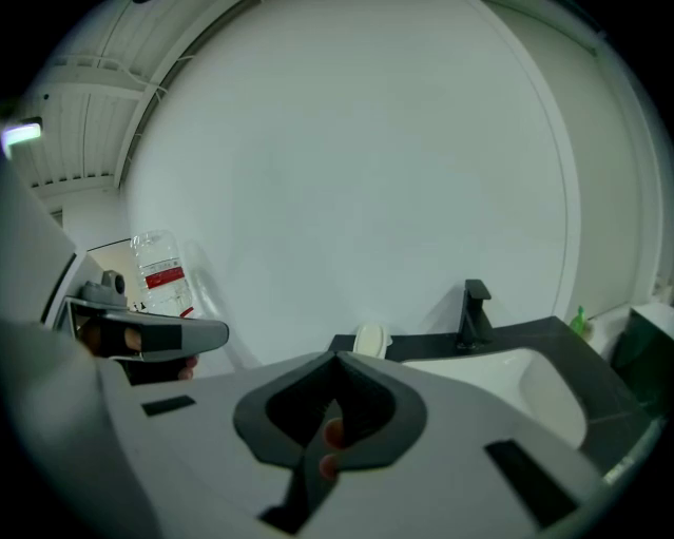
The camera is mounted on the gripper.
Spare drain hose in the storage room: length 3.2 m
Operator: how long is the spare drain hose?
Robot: The spare drain hose is 3.2 m long.
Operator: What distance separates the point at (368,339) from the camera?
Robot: Approximately 38.4cm.
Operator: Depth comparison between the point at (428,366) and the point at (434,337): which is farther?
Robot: The point at (434,337), by depth.
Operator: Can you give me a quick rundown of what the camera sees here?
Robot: It's a fisheye view past a pale gripper with dark parts, facing a big plain white wall. A white basin with a black faucet sits in a dark counter at the lower right, and a clear plastic bottle with a red label is on the left. Some fingertips show around the gripper, and there's a white ceiling with a light at the upper left.
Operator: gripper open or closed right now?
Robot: Can't tell for sure from this view
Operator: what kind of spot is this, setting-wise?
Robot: A washroom-style sink area by a white wall
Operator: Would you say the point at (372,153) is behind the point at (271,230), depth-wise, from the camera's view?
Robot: No.
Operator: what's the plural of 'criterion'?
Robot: The plural of 'criterion' is 'criteria'.
